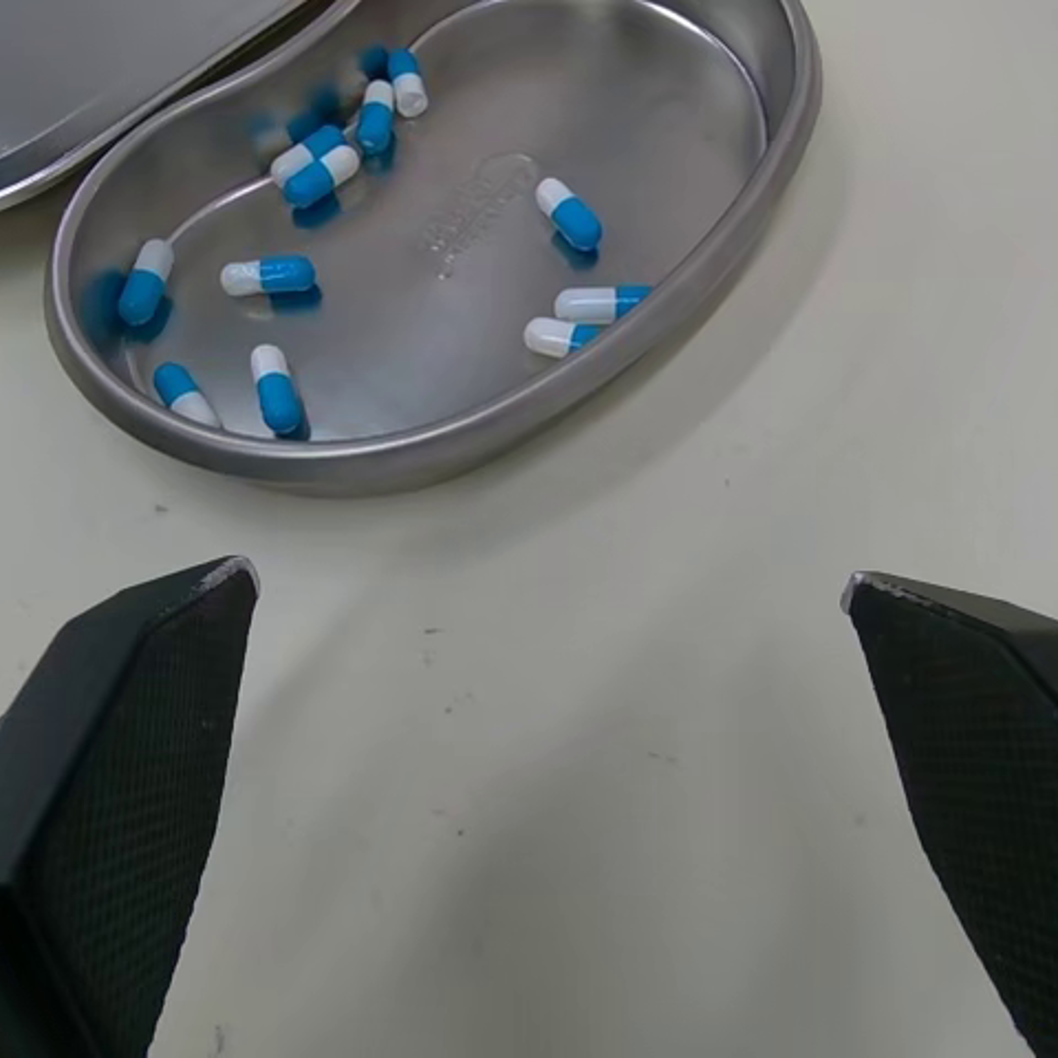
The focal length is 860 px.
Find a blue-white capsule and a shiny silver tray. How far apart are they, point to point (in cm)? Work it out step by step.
Blue-white capsule: pixel (569, 214), depth ≈ 18.5 cm
Shiny silver tray: pixel (673, 109), depth ≈ 20.6 cm
Difference in the image plane ≈ 4.3 cm
Depth difference = 20.6 - 18.5 = 2.1 cm
Total distance = sqrt(difference in the image plane^2 + depth difference^2) = sqrt(4.3^2 + 2.1^2) = 4.8 cm
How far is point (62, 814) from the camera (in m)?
0.057
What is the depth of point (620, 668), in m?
0.147
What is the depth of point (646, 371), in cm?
17.4
